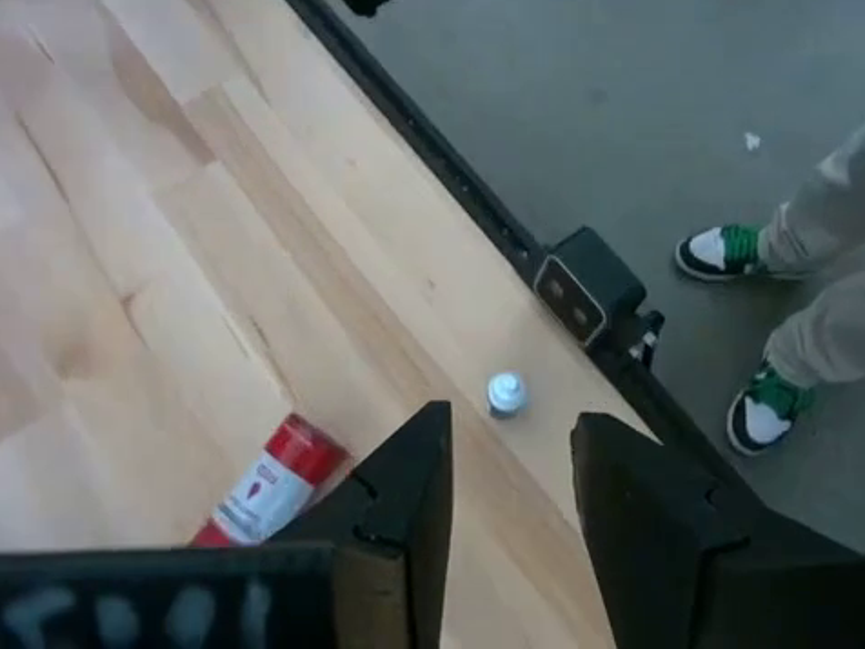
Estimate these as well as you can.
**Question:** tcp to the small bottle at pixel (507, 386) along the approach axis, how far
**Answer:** 6.3 inches

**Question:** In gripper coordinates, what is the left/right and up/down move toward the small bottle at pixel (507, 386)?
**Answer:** right 0.4 inches, down 2.7 inches

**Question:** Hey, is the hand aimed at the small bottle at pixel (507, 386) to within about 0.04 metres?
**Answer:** no

